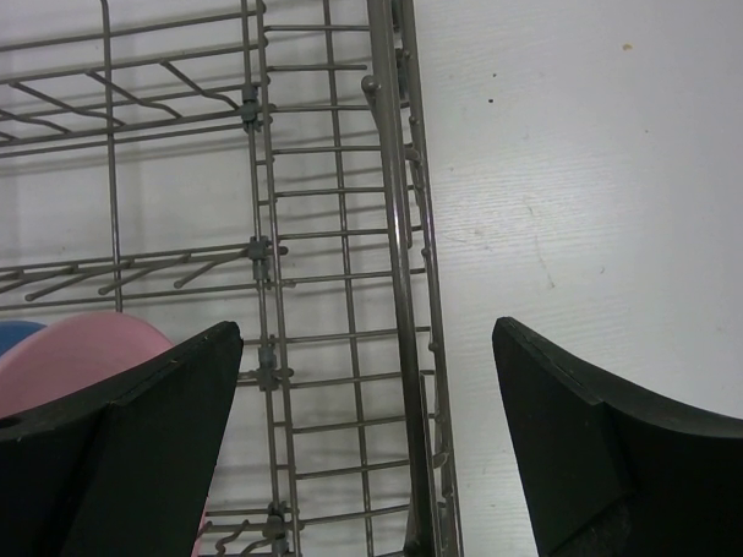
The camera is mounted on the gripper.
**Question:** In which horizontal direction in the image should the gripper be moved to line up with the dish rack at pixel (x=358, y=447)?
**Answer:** left

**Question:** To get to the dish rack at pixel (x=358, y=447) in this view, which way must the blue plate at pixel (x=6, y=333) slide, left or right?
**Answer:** right

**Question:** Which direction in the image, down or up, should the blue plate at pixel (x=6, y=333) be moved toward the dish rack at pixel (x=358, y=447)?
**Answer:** down

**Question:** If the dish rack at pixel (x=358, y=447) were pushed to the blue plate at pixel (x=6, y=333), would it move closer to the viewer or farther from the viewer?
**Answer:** closer

